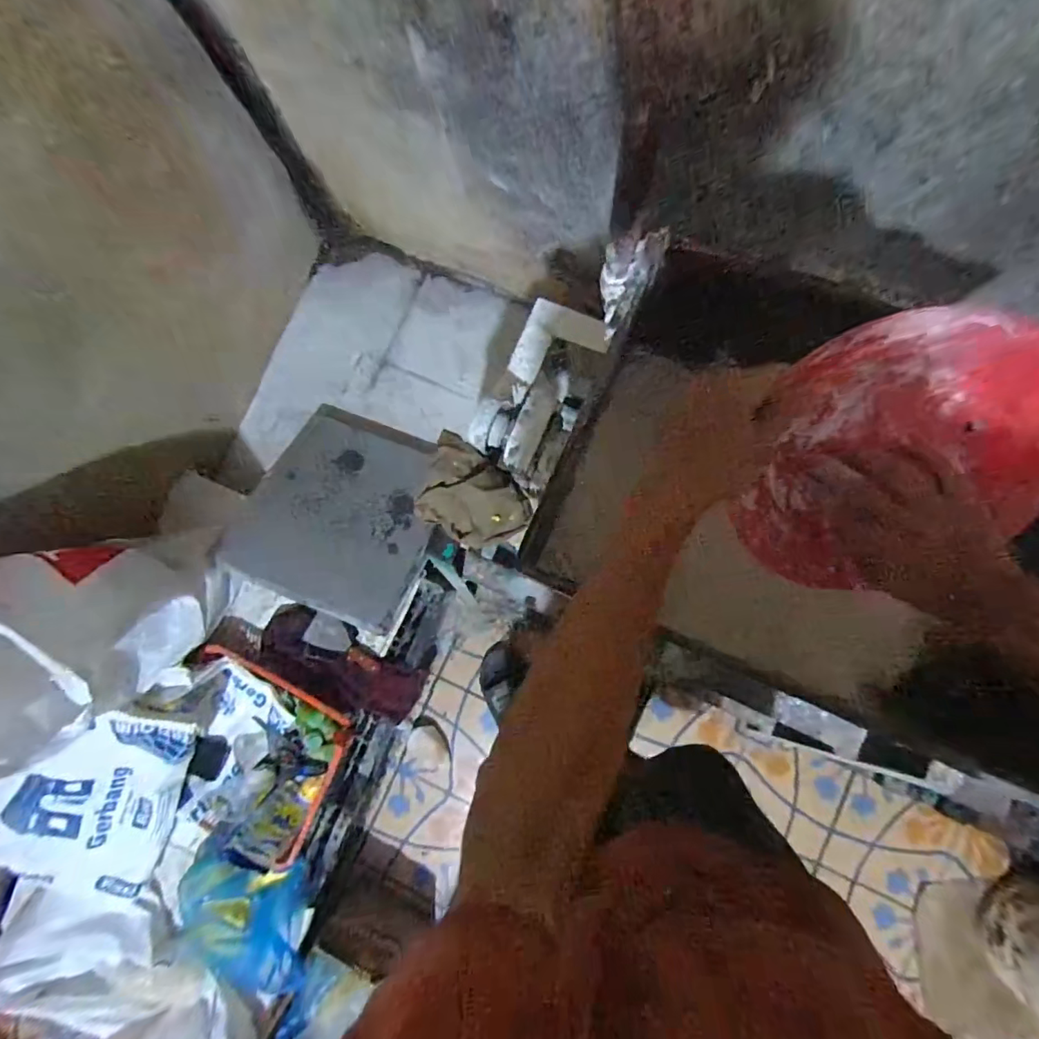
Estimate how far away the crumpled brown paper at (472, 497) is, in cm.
71.4
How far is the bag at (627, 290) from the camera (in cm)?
44.5
